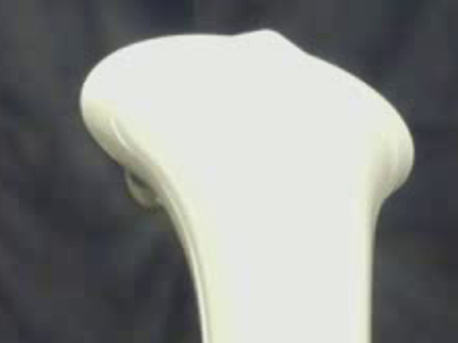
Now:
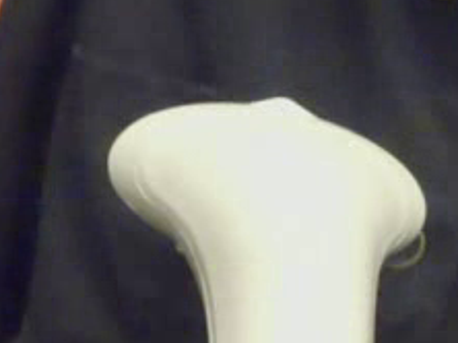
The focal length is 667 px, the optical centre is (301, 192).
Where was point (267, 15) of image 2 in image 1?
[22, 11]
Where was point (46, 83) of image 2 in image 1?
out of view
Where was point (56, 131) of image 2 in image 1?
out of view
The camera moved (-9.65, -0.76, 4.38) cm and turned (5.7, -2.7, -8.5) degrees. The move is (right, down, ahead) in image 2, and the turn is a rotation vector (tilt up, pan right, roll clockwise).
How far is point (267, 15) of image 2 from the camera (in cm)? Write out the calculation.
Same point in image 1: (22, 11)
Lens distortion: too large to triangulate
Depth ~ 27.4 cm
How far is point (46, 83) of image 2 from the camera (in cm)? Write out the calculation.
Same point in image 1: out of view, so can't triangulate
Depth ~ 30.0 cm
